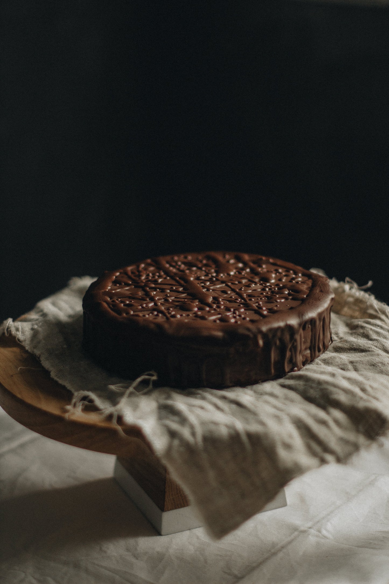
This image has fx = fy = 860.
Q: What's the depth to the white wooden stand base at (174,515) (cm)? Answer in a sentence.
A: The depth of the white wooden stand base at (174,515) is 72.9 centimeters.
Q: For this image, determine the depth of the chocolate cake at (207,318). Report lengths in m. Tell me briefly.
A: The chocolate cake at (207,318) sits 0.669 meters from the camera.
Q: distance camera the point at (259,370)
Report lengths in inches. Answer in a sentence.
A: Seen from the camera, the point at (259,370) lies at a depth of 26.2 inches.
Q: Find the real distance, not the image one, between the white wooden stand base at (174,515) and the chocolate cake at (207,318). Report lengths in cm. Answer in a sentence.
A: The actual distance between the white wooden stand base at (174,515) and the chocolate cake at (207,318) is close to 18.0 centimeters.
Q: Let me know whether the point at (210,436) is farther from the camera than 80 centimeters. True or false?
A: False.
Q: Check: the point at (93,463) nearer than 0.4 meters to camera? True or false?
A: False.
